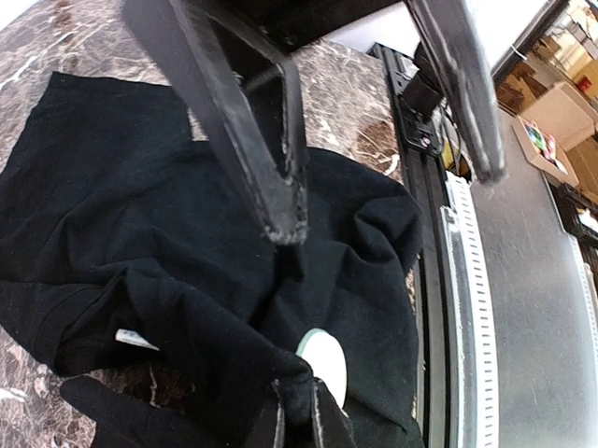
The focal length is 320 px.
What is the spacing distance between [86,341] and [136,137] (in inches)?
8.40

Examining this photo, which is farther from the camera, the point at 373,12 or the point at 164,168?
the point at 164,168

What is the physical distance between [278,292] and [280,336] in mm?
38

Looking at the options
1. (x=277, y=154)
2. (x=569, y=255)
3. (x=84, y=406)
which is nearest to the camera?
(x=277, y=154)

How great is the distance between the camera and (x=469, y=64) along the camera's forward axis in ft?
0.147

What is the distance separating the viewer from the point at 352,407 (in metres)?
0.210

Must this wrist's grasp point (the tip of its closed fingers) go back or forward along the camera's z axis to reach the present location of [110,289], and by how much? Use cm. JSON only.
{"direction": "forward", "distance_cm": 9.5}

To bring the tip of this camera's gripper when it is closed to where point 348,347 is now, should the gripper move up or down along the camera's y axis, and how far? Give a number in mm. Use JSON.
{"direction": "down", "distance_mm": 42}

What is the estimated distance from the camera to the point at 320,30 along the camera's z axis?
0.332 ft

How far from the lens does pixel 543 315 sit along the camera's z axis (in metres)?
0.365

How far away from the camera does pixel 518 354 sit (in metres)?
0.319

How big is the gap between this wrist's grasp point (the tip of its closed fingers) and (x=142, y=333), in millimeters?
131

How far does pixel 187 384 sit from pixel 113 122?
0.912 ft

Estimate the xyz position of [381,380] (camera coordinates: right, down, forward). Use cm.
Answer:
(6.9, 11.8, 21.8)

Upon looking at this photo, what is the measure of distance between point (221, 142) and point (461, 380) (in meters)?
0.344

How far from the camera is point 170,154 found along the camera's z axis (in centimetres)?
30.8

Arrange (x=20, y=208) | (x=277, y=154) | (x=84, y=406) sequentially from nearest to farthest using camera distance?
(x=277, y=154), (x=84, y=406), (x=20, y=208)

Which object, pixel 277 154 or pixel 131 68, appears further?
pixel 131 68

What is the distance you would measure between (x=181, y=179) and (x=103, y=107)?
0.145 meters

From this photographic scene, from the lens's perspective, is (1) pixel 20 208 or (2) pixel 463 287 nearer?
(1) pixel 20 208

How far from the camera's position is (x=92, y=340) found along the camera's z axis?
0.189m

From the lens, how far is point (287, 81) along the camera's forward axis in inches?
4.00

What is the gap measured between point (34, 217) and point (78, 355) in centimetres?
13.9

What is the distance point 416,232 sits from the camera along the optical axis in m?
0.279

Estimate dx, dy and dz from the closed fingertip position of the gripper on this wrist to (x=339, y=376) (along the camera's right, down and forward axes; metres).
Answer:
(0.015, 0.001, 0.015)

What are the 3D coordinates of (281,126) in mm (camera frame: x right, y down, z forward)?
(-3, -29, 90)

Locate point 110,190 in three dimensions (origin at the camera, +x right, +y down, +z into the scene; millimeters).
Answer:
(-169, -32, 267)
